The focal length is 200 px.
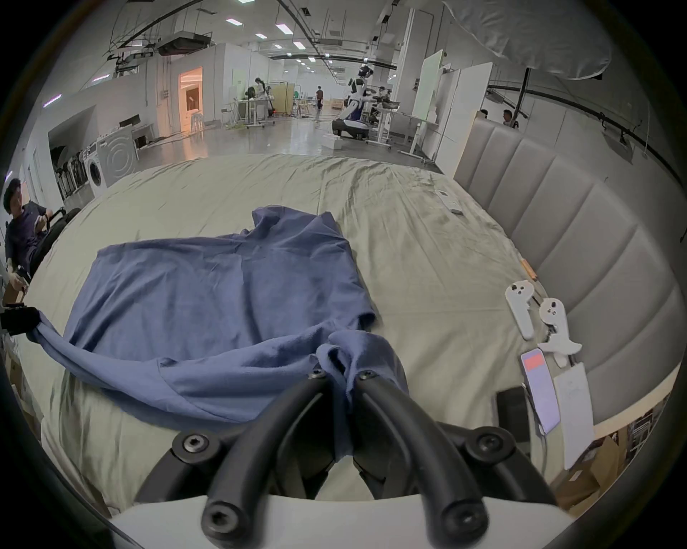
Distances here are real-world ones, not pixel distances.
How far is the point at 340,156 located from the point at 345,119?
153.1 cm

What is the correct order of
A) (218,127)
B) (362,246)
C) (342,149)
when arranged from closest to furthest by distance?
(362,246)
(342,149)
(218,127)

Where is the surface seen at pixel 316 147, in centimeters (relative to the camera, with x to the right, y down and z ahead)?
(-42.2, -194.5, 268.3)

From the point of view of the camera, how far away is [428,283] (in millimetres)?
342

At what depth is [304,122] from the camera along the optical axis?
4403 mm

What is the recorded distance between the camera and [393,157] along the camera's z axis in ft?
9.10

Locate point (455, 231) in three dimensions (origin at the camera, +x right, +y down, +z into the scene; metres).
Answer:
(0.298, -0.117, 0.482)

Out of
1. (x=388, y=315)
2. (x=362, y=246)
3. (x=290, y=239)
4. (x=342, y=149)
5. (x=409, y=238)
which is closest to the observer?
(x=388, y=315)

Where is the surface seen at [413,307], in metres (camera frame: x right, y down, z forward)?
(0.108, 0.051, 0.304)

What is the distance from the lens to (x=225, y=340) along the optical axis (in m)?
0.23

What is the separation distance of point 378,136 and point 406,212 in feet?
12.31

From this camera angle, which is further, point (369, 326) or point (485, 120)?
point (485, 120)

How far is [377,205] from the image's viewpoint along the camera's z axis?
0.51 metres

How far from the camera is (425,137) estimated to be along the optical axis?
10.241 feet

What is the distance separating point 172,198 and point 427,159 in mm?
3583

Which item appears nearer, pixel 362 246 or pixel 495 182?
pixel 362 246

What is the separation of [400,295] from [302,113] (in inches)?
278.09

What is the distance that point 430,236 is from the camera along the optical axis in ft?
1.47

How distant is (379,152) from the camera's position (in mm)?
2833

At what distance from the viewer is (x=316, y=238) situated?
13.92 inches

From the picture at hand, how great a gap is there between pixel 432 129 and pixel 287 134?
2727 mm

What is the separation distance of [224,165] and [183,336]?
706 mm

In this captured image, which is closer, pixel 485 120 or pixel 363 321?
pixel 363 321
